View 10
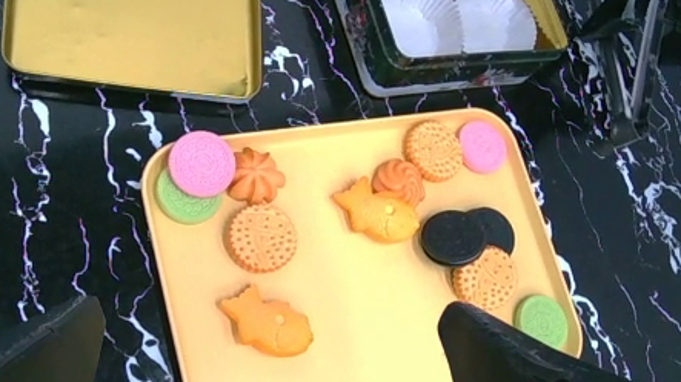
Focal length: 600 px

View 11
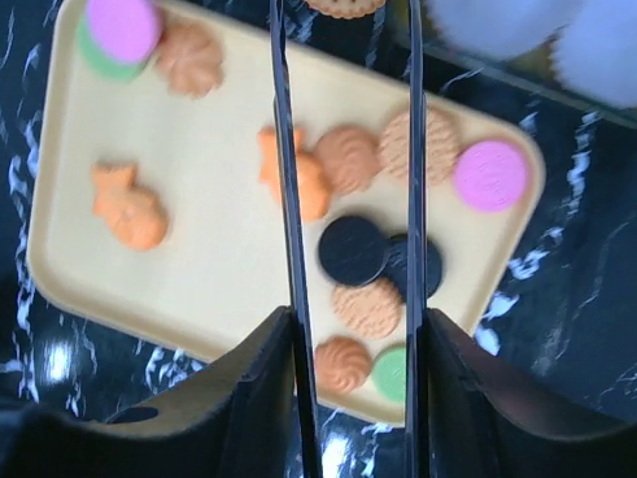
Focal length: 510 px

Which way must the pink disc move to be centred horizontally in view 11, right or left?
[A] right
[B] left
B
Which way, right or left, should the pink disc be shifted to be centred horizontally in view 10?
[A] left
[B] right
B
